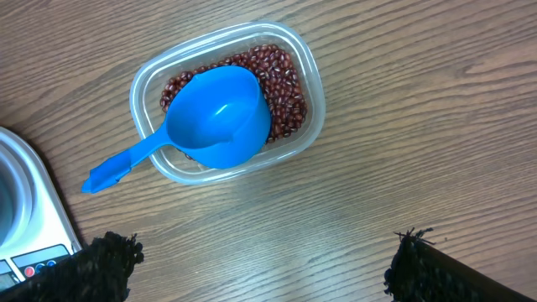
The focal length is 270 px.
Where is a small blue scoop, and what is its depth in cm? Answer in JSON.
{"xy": [215, 127], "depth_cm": 26.7}
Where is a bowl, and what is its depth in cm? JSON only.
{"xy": [228, 41], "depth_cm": 22.5}
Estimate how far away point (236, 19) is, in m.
0.285
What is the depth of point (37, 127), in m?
0.308
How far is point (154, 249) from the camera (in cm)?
33.4
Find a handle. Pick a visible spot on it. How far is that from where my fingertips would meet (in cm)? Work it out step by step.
Where the fingertips would meet: at (265, 249), depth ≈ 9.5 cm
Handle: at (106, 173), depth ≈ 22.4 cm
Ahead = object depth − fingertip depth = 22.4 − 9.5 = 12.9 cm
Right of the fingertips ≈ -13.2 cm
Down from the fingertips ≈ -1.5 cm
Straight-line distance = √(ahead² + right² + down²) = √(12.9² + (-13.2)² + (-1.5)²) = 18.5 cm
